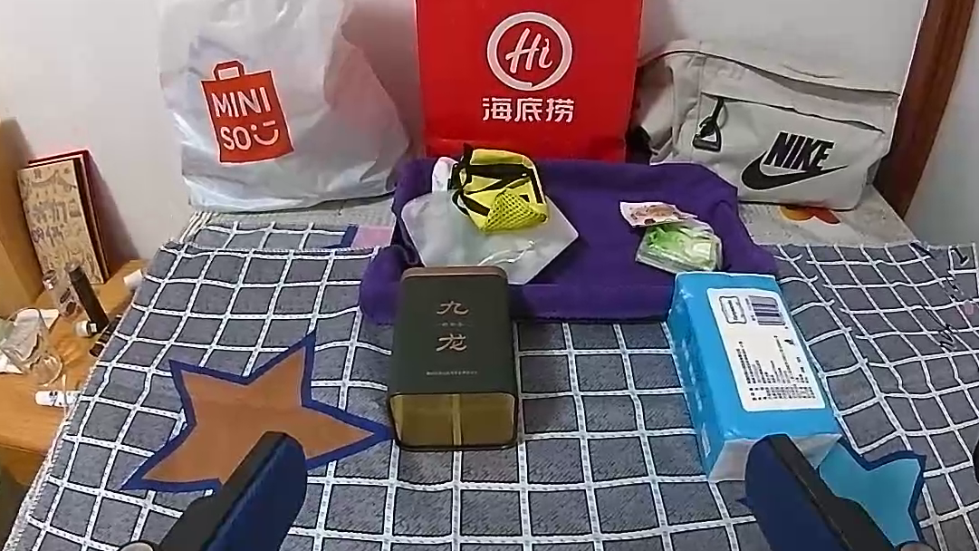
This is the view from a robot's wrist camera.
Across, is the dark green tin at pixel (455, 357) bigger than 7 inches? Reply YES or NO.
NO.

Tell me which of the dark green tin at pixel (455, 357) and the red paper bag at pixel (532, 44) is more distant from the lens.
The red paper bag.

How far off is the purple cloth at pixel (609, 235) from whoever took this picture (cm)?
55.0 centimeters.

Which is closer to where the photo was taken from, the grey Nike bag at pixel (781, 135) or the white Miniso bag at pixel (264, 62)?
The white Miniso bag.

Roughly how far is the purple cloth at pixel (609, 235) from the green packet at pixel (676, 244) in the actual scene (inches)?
2.9 inches.

